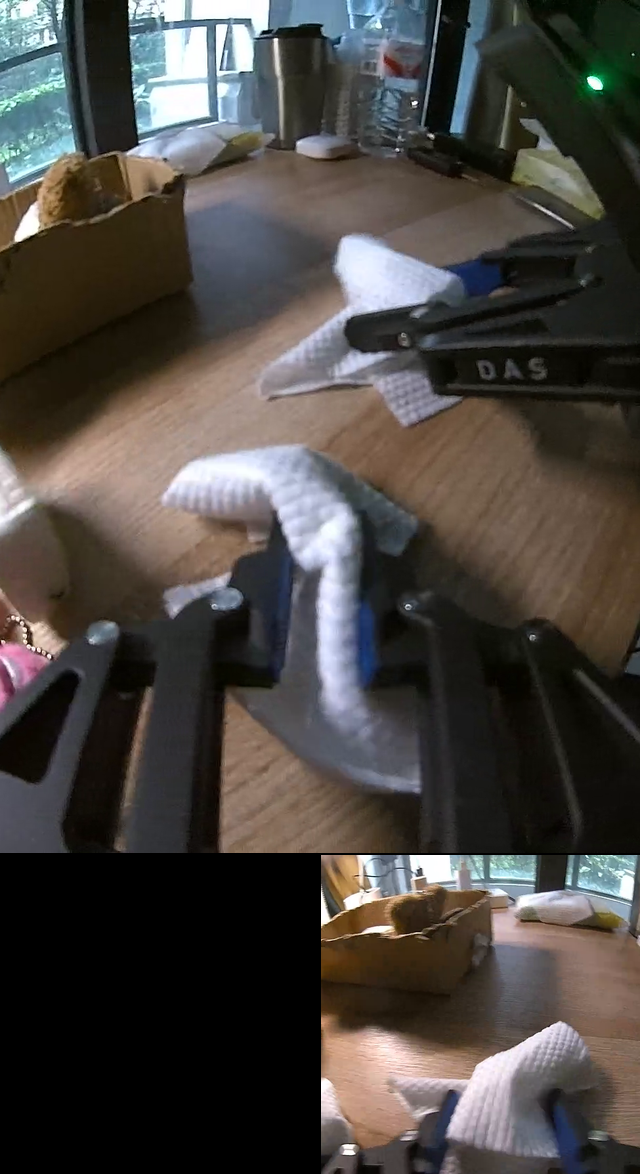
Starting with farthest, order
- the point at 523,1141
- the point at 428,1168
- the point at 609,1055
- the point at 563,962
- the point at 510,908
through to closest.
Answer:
the point at 510,908, the point at 563,962, the point at 609,1055, the point at 523,1141, the point at 428,1168

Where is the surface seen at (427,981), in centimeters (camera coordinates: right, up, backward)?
(-4.8, 3.0, -18.9)

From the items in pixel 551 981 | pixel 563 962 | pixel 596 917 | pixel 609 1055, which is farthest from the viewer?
pixel 596 917

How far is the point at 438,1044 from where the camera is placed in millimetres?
160

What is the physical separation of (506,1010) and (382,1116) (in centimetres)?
12.5

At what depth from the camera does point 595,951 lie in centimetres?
24.6

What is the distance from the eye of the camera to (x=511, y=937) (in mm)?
277

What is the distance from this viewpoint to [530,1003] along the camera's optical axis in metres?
0.181

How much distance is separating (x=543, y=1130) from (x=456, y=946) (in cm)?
14.8

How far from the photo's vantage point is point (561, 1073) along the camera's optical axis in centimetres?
10.5

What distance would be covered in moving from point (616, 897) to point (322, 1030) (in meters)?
2.212

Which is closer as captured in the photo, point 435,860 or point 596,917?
point 596,917

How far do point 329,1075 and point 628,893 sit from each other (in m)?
2.361

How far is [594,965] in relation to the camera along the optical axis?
8.67 inches

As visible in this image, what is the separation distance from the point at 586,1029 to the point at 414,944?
0.150m

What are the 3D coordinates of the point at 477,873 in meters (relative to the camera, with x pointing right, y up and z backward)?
(-0.057, 1.281, -1.654)

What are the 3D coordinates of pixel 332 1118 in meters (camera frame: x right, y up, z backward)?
(-0.091, -0.058, -0.095)

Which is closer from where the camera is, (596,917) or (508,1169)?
(508,1169)

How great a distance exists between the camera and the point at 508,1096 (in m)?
0.090

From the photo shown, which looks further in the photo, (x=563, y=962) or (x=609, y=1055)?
(x=563, y=962)

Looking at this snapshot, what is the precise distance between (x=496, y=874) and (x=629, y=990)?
1.910 metres

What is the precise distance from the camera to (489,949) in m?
0.256

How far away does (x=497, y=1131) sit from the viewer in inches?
3.24
